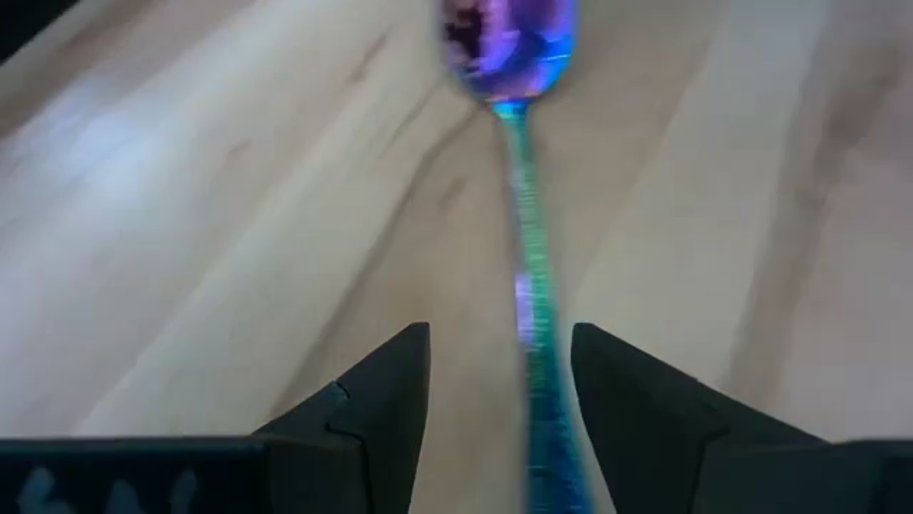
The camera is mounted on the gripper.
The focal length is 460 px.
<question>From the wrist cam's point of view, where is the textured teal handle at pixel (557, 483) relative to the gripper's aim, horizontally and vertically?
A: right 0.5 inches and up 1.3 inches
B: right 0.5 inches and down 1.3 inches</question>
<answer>B</answer>
